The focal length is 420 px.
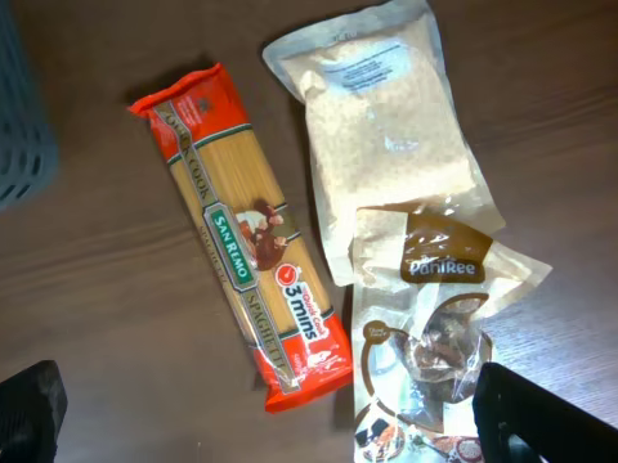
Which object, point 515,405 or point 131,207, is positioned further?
point 131,207

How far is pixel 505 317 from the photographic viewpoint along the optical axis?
1.351 feet

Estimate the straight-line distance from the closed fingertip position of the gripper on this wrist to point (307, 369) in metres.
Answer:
0.291

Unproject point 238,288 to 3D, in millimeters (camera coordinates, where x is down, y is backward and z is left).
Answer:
(50, -364, 62)

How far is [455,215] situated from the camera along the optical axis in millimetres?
388

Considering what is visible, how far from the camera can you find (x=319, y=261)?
1.300ft

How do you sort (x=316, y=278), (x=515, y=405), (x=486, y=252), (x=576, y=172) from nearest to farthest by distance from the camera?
(x=515, y=405)
(x=486, y=252)
(x=316, y=278)
(x=576, y=172)

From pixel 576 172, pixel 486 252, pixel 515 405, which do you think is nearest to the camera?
pixel 515 405

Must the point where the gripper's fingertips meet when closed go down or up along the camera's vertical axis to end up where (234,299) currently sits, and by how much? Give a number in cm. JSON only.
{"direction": "down", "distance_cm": 2.6}

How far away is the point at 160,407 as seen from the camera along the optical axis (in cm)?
39.7

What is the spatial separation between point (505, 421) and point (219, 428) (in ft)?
1.228

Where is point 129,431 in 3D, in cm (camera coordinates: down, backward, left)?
(19.9, -39.7, 17.8)

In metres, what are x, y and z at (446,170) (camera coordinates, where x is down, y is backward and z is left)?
(-0.053, -0.374, -0.117)

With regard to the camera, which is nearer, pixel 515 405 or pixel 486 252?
pixel 515 405

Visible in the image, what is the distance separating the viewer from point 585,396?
1.382 feet

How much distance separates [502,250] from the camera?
345 millimetres

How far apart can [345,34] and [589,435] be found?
371 millimetres

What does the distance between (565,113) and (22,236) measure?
523 millimetres

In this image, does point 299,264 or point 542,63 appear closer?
point 299,264

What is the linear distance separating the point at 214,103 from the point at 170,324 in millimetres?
211

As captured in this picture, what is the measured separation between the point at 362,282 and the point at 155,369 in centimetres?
21.7

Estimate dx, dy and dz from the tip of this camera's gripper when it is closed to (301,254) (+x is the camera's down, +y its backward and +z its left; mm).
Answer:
(-15, -278, -2)

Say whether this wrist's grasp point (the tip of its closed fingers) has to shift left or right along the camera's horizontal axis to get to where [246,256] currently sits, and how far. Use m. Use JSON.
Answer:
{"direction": "left", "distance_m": 0.046}

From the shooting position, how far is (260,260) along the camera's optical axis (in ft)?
1.172

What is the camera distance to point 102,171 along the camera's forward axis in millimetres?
379

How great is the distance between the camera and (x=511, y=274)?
0.348 metres

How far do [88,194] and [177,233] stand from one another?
93 millimetres
